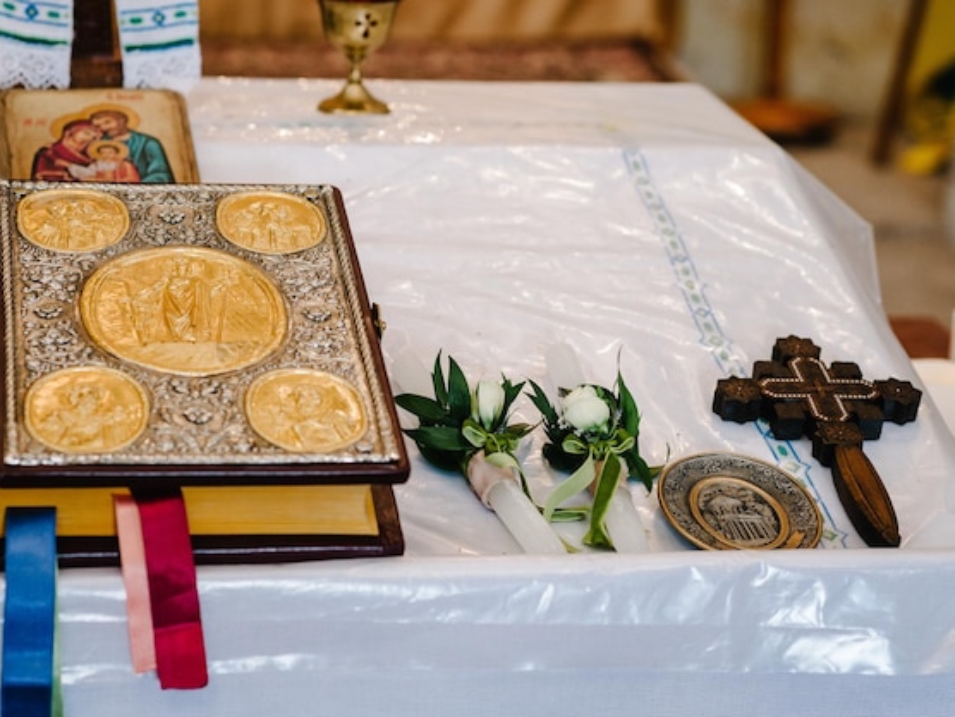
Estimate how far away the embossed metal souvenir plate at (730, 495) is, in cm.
117.3
